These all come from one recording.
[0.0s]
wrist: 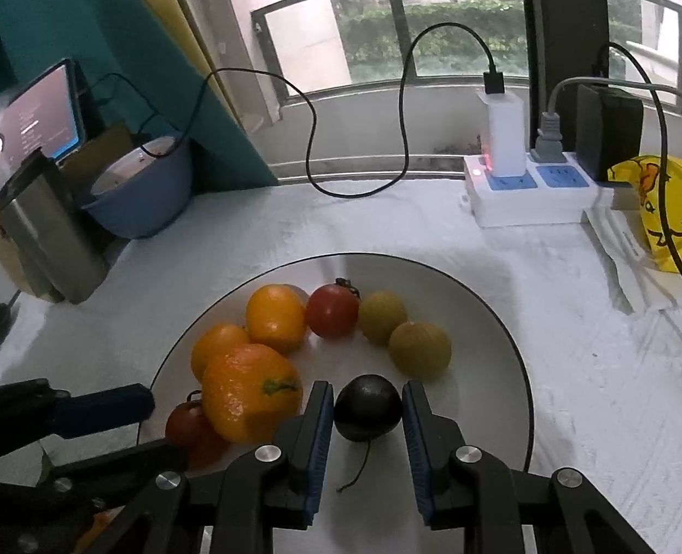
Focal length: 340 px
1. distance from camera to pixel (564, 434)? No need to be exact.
~11 centimeters
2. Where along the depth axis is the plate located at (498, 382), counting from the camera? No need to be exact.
~11 centimeters
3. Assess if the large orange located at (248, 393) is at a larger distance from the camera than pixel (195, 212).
No
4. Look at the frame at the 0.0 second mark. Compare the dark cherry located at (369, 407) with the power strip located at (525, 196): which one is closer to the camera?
The dark cherry
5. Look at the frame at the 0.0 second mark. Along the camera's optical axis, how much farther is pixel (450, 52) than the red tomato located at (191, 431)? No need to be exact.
~125 centimeters
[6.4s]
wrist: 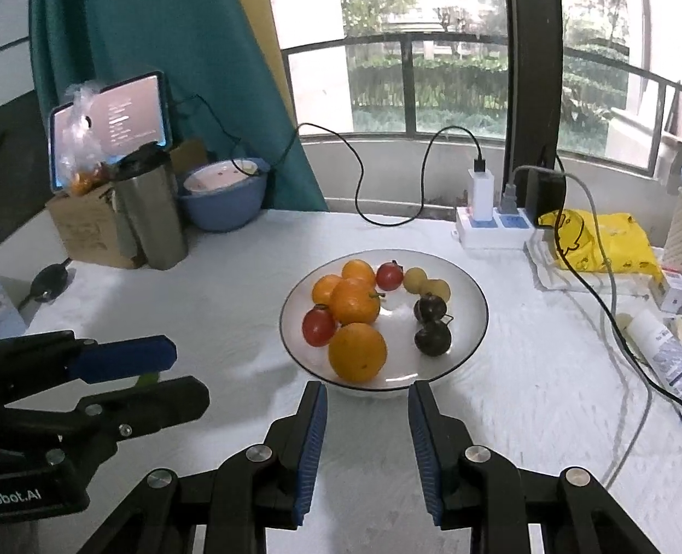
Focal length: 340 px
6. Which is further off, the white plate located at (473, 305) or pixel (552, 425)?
The white plate located at (473, 305)
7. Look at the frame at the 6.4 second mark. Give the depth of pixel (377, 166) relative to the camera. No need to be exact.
~188 centimeters
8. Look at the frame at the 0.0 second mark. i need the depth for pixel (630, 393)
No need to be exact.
~11 centimeters
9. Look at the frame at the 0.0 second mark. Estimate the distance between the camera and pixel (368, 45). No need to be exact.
~148 centimeters
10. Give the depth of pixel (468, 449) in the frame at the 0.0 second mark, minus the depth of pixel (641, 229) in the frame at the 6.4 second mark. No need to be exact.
-19 centimeters
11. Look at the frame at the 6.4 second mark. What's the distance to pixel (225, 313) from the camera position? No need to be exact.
~34 centimeters
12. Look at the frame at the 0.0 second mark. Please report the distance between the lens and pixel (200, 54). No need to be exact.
~26 centimeters
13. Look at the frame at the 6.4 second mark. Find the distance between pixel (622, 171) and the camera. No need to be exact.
~131 centimeters
